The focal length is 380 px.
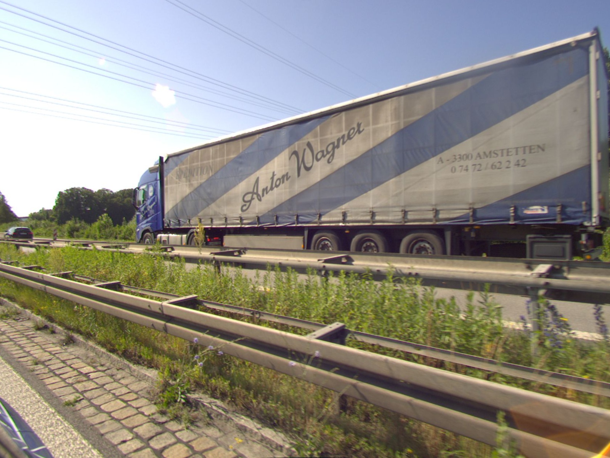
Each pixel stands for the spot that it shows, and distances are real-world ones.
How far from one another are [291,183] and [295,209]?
0.73 metres

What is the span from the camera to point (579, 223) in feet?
21.4

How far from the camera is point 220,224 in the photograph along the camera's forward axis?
12.3 metres

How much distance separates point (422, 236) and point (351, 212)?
1.81m

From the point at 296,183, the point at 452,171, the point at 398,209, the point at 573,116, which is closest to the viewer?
the point at 573,116

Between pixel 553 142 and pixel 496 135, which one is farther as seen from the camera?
pixel 496 135

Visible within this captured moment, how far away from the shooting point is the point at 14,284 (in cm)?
865

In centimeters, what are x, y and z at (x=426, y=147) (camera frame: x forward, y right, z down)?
(769, 247, -160)

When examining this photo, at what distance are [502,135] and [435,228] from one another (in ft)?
6.71

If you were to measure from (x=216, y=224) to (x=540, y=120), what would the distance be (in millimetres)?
9325

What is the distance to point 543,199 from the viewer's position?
6.36 metres

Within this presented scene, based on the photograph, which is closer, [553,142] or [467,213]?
[553,142]

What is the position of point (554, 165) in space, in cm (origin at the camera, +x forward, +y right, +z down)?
(628, 414, -103)

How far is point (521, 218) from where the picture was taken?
6567 millimetres

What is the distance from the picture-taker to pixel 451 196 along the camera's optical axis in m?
7.35

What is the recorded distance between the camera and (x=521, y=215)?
21.5 ft

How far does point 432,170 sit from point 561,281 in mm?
5369

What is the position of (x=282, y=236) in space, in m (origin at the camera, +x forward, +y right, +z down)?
(11.27, -0.66, 0.21)

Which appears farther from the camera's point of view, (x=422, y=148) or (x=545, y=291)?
(x=422, y=148)

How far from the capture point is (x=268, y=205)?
35.5 feet

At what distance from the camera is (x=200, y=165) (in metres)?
13.2

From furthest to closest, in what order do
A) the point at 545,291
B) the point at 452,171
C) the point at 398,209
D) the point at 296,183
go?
the point at 296,183
the point at 398,209
the point at 452,171
the point at 545,291

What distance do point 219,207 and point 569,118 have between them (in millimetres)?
9468
